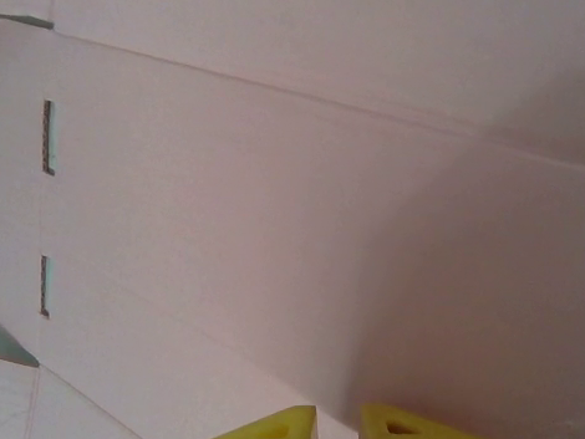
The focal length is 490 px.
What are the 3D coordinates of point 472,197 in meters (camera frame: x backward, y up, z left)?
(-0.079, 0.004, -0.030)

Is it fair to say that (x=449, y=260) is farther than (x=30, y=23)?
No

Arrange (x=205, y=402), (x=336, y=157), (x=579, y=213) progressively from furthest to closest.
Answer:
(x=205, y=402), (x=336, y=157), (x=579, y=213)

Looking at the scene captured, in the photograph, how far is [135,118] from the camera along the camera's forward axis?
0.396ft

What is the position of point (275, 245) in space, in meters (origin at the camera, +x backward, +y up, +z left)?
(-0.102, -0.006, 0.003)

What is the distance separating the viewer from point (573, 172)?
70 mm

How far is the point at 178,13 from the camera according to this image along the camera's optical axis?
0.109 metres

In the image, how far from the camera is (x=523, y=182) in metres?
0.074

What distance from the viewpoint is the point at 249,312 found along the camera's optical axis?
10.9cm

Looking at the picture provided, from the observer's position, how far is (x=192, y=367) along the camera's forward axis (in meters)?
0.121

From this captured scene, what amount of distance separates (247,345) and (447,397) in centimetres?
4.6

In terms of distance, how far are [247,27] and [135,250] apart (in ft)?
0.204

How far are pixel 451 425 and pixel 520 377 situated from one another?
17 millimetres

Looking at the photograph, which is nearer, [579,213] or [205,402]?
[579,213]

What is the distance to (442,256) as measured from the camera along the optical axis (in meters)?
0.083

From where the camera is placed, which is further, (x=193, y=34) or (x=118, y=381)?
(x=118, y=381)

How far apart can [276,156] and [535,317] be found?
2.22 inches

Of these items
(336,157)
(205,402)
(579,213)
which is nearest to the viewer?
(579,213)

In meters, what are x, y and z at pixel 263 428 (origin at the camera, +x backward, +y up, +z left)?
(-0.079, -0.034, 0.005)

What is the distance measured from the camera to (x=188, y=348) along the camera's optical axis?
12.1 cm

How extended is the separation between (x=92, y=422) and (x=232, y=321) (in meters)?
0.068

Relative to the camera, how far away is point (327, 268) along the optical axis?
96 mm
